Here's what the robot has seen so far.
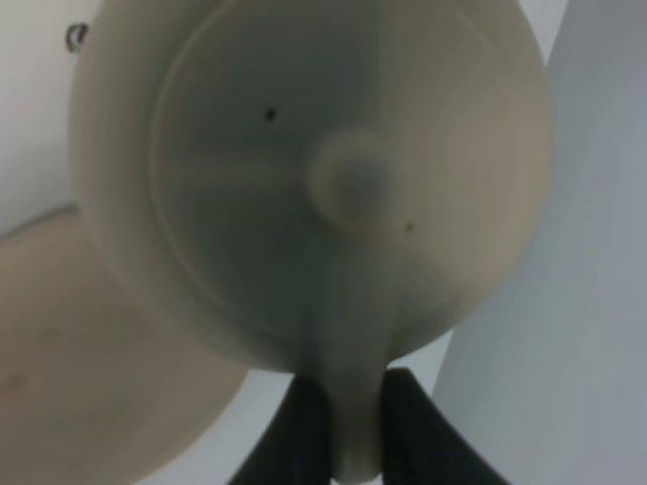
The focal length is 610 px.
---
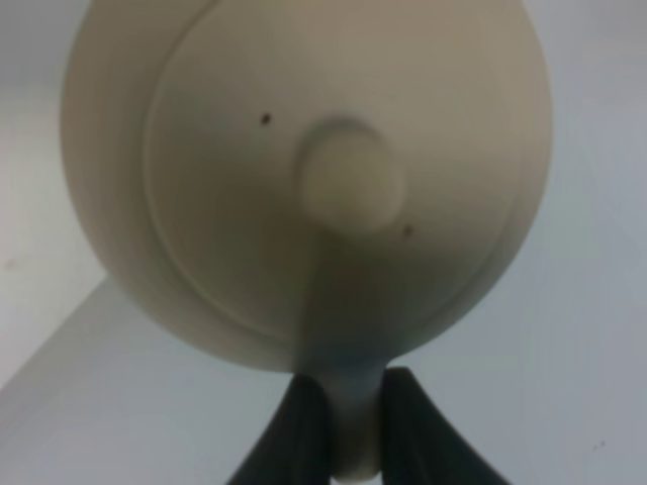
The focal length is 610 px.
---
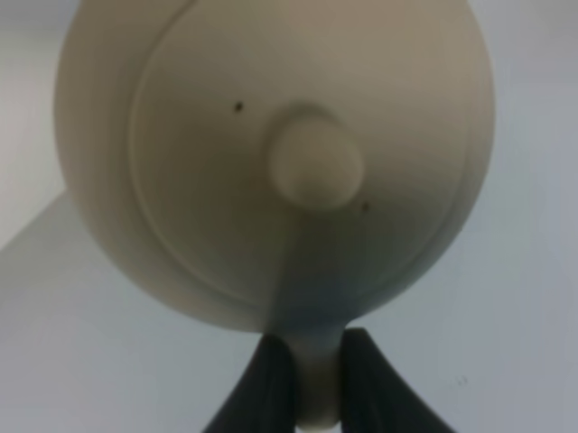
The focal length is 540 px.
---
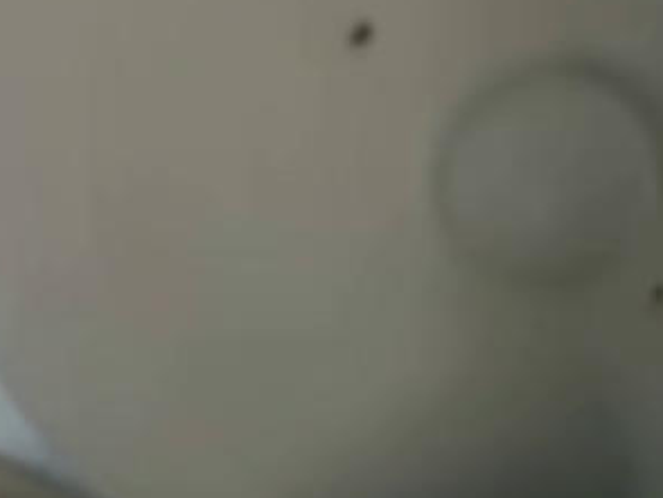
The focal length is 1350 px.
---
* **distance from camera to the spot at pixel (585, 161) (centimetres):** 11.7
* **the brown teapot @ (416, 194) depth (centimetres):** 11.7
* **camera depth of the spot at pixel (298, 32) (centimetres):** 11.6
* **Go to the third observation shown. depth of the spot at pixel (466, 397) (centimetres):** 29.7
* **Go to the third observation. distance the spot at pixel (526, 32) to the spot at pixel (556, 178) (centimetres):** 6.8
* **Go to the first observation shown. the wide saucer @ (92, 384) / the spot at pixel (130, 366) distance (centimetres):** 1.2
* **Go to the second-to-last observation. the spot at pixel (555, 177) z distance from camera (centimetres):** 25.6
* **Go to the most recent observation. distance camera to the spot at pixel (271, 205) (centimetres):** 11.8
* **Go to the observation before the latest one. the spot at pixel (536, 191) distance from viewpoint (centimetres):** 26.1
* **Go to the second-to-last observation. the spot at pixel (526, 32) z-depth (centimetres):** 24.0
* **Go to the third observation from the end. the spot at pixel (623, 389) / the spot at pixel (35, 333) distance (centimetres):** 31.1
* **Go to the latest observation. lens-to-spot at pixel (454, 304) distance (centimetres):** 11.8
